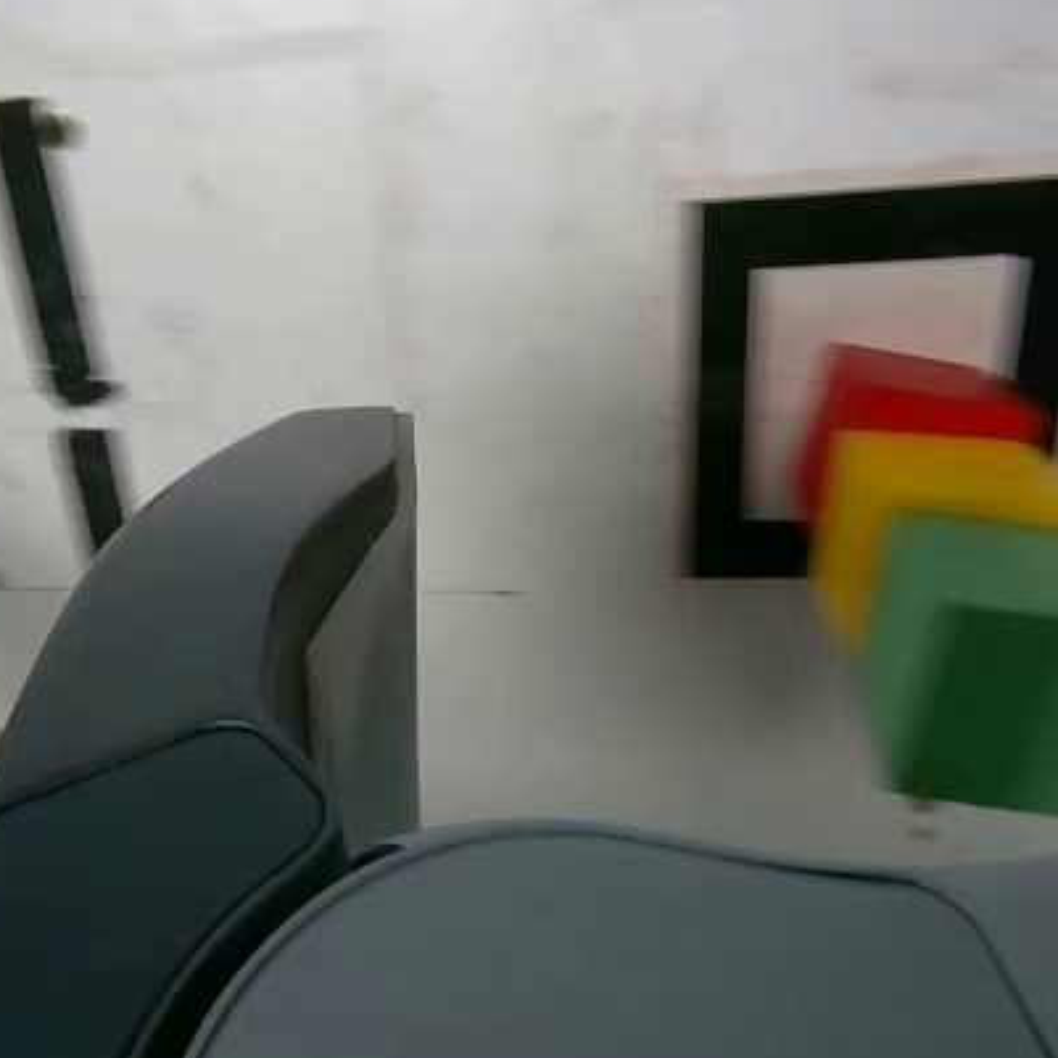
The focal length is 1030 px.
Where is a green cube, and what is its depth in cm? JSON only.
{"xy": [1009, 655], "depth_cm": 17.3}
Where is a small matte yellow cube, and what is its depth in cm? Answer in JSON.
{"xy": [887, 476], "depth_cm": 21.3}
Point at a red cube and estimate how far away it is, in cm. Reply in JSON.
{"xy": [898, 391], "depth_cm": 23.5}
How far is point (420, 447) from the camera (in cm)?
29.9
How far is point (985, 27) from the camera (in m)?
0.230
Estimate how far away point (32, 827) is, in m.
0.071
